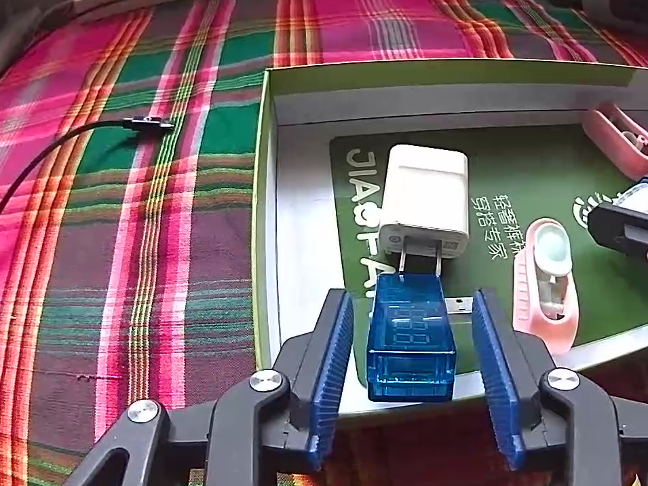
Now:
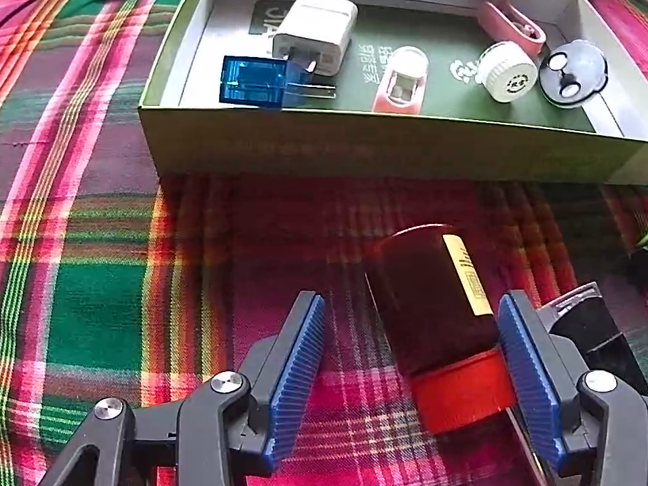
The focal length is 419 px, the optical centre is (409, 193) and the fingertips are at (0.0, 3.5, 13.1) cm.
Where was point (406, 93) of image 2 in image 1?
[555, 293]
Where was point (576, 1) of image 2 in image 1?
out of view
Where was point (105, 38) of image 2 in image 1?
[149, 210]
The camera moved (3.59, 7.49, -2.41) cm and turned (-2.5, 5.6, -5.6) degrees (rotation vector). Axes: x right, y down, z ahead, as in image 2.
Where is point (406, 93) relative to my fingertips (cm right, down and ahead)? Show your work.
Same point in image 1: (555, 293)
Lens distortion: small
With the camera's turn undone = (555, 293) rotated by (2.5, -5.6, 5.6) degrees = (500, 283)
Shift in y = 283 − 93 = 190 px
Pixels from centre = 283 − 193 = 90 px
Depth = (focal length × move down − pixels from centre × move ahead) / shift = (419 × 7.49 − 90 × (-2.41)) / 190 = (3138.31 − (-216.9)) / 190 = 3355.21 / 190 = 17.7 cm
Right of the camera = (x − centre x) × depth / focal length = (406 − 409) × 17.7 / 419 = -0.1 cm
Down from the camera = (y − centre y) × depth / focal length = (93 − 193) × 17.7 / 419 = -4.2 cm
From the fingertips = (right, down, depth) − fingertips = (-0.1, -4.2, 17.7) − (0.0, 3.5, 13.1) = (-0.1, -7.7, 4.6) cm
If I closed now, would that point be between the fingertips? no
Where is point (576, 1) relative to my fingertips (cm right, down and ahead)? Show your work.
Same point in image 1: out of view, so can't triangulate
Estimated depth ≈ 25.9 cm
Right of the camera ≈ 11.9 cm
Down from the camera ≈ -13.7 cm
From the fingertips = (right, down, depth) − fingertips = (11.9, -13.7, 25.9) − (0.0, 3.5, 13.1) = (11.9, -17.2, 12.8) cm
If I closed now, would that point be between the fingertips? no
